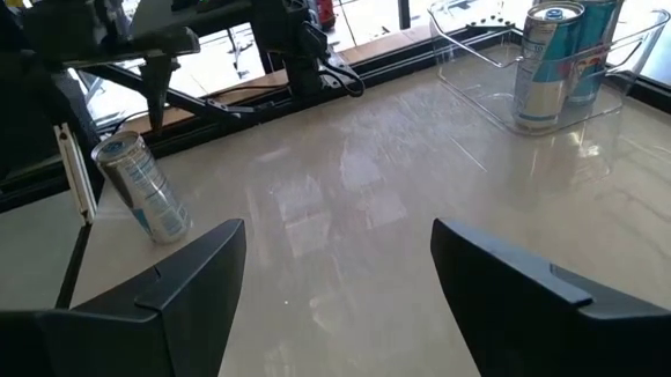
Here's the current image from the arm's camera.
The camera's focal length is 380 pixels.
<question>Estimate the physical length of the silver can at (x=122, y=156) from the picture. [cm]</question>
<answer>14.4 centimetres.</answer>
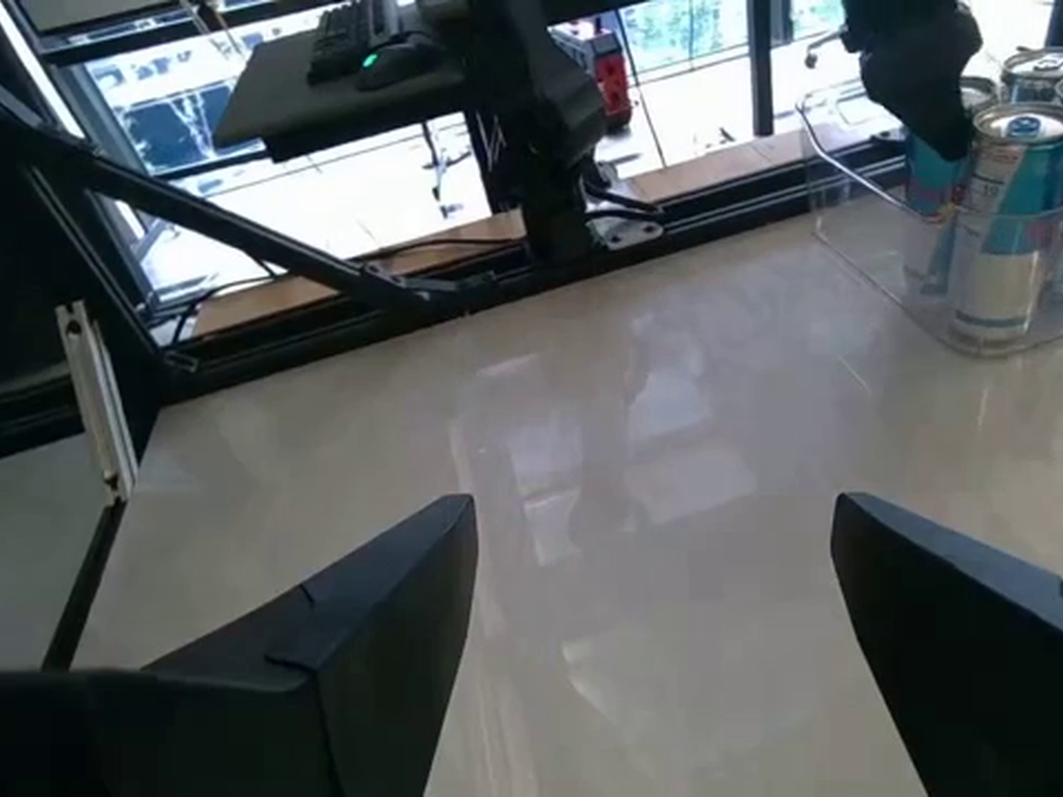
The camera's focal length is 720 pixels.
<question>Estimate the physical length of the blue can at (x=1022, y=151) from the picture. [cm]</question>
<answer>14.0 centimetres.</answer>
